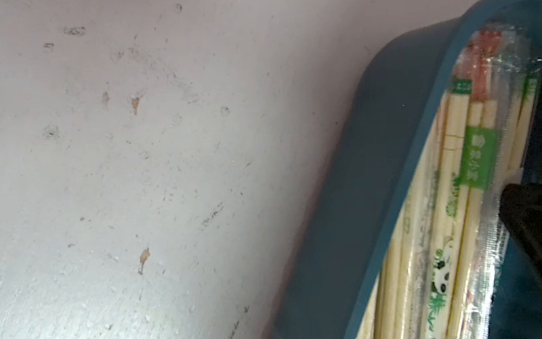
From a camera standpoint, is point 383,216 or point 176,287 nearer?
point 383,216

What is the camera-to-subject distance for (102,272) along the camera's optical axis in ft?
0.604

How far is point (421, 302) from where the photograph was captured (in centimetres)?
23.9

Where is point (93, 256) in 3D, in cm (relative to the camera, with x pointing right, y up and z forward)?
(-7.4, -3.3, 18.1)

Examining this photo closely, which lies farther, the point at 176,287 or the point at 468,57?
the point at 468,57

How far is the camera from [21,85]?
15.9cm

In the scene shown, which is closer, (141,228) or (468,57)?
(141,228)

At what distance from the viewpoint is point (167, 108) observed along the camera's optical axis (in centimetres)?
18.5

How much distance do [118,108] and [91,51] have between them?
24 millimetres

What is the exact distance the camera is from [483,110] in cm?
22.7

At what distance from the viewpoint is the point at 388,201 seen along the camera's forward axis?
0.166 metres

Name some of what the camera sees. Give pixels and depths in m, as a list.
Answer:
- box [337, 193]: 0.205 m

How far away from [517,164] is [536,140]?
0.049m

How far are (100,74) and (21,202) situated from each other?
0.056 meters

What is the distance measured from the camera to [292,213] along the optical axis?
8.65 inches

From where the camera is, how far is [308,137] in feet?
0.712

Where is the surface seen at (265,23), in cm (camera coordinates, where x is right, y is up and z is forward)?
(-0.3, 6.0, 19.8)

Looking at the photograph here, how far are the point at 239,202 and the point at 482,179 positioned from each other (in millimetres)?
119
